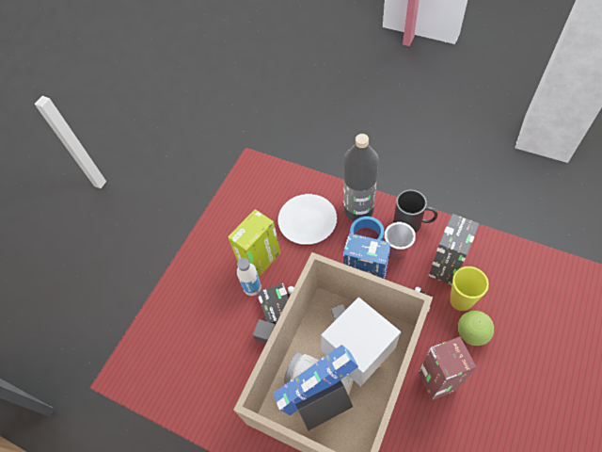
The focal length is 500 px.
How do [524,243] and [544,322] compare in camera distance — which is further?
[524,243]

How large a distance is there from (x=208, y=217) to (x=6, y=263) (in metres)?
1.646

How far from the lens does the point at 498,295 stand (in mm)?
1314

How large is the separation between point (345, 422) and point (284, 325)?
0.271m

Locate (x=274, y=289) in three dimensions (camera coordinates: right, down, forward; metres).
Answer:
(-0.071, 0.168, 1.337)

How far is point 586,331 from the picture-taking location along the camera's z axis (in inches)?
49.14

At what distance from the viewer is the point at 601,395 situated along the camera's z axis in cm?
117.0

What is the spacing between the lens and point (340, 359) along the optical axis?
3.415 ft

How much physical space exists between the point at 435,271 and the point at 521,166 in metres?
1.615

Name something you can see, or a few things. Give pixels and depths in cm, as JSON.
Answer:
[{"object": "box", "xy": [273, 302], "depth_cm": 131.8}]

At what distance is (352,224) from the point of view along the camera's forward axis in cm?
140.0

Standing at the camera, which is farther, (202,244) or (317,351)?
(202,244)

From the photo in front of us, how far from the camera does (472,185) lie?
2611mm

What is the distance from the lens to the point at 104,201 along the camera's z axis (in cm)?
273.5

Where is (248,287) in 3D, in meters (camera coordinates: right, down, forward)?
(-0.136, 0.161, 1.320)

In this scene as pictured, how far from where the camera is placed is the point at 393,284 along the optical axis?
1167 mm

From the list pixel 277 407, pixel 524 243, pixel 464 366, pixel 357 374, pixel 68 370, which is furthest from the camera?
pixel 68 370

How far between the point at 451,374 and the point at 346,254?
363 mm
